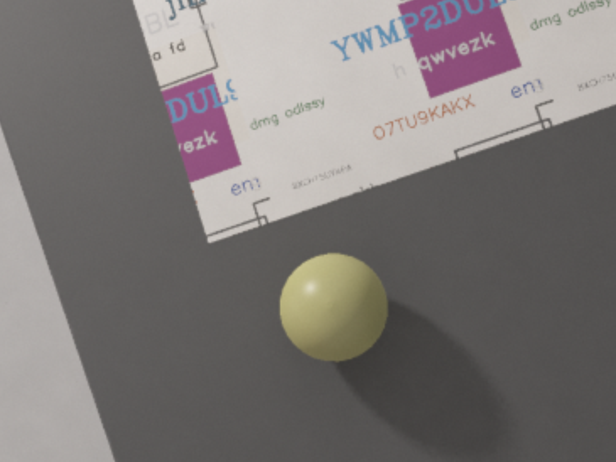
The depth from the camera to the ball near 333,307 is 0.285 m.
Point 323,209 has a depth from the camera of 0.331 m.
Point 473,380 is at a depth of 0.316 m.
